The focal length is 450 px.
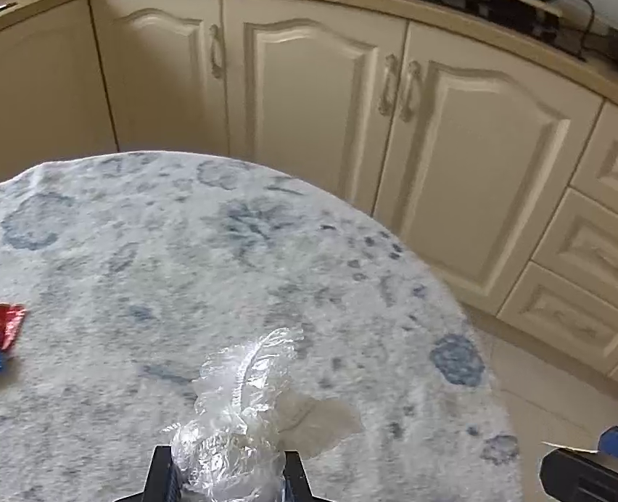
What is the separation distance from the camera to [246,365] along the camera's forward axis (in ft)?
0.455

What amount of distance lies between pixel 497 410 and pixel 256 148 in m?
1.016

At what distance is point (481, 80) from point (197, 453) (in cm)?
93.3

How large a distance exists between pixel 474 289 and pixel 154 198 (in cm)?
101.6

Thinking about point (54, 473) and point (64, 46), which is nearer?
point (54, 473)

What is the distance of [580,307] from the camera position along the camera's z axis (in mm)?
1061

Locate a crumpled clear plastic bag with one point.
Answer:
(237,467)

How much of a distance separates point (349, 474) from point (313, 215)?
22.4 centimetres

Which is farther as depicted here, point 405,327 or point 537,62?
point 537,62

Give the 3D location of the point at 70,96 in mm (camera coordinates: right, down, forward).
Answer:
(-615, -459, 1060)

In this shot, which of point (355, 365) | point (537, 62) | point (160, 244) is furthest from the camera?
point (537, 62)

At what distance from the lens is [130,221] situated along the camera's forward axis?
0.366m

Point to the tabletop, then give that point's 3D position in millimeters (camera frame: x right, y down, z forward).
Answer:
(106, 278), at (-153, 18, 318)

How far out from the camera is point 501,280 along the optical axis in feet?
3.733

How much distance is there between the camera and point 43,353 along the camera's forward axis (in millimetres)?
264

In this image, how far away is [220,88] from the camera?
1093mm

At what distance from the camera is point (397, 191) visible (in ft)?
3.639

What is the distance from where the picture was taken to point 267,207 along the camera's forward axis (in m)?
0.394

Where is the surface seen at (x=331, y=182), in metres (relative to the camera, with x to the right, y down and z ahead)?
(0.061, -0.180, 1.170)
